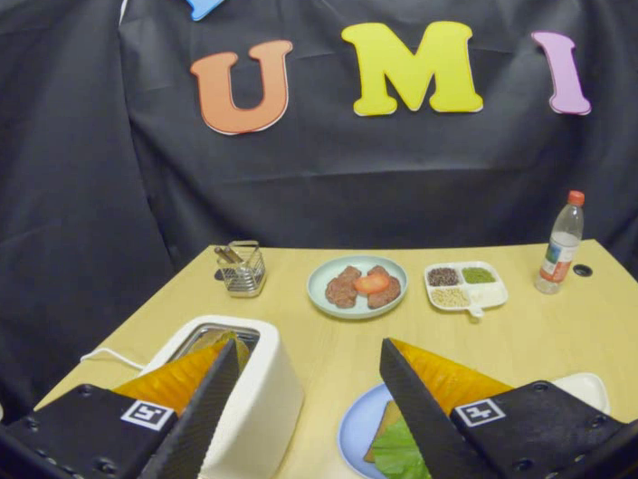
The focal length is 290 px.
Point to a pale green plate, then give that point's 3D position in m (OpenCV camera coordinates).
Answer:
[356,286], at (0.073, 0.107, 0.567)

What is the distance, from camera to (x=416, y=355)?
126 mm

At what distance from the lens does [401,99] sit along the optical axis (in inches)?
25.51

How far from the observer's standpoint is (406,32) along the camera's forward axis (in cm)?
54.4

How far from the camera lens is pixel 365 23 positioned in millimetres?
552

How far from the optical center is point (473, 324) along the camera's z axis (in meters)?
0.437

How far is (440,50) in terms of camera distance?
55.3 centimetres

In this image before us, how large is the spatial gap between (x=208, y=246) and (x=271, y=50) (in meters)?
0.699

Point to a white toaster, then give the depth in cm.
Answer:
[251, 415], 18.6 cm

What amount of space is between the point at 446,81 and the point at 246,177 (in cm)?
63.8

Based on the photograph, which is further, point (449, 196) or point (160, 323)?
point (449, 196)

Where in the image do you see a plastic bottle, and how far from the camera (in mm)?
(559, 244), 403 mm

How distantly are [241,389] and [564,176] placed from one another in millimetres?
977

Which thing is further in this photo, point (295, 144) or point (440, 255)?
point (295, 144)

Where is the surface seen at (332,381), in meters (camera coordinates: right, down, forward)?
(0.019, 0.236, 0.373)

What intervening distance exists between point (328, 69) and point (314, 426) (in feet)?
2.809

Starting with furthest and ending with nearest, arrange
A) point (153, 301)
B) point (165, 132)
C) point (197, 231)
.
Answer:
1. point (197, 231)
2. point (165, 132)
3. point (153, 301)

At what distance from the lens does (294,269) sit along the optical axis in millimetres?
708

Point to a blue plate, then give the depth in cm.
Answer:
(356, 429), 27.6 cm

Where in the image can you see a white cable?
[116,355]

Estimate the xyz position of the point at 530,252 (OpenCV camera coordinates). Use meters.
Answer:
(0.532, 0.049, 0.591)

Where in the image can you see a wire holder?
[242,267]

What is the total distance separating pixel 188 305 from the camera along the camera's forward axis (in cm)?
57.5
